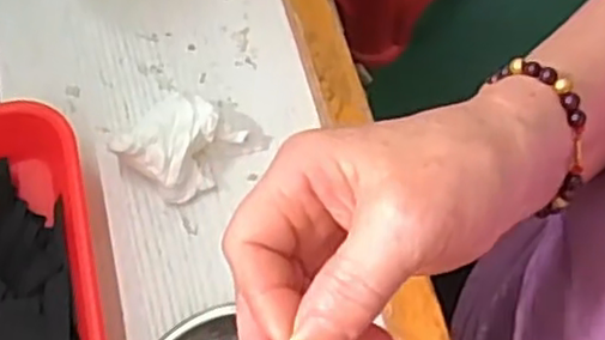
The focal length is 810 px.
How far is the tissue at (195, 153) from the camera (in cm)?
44.0
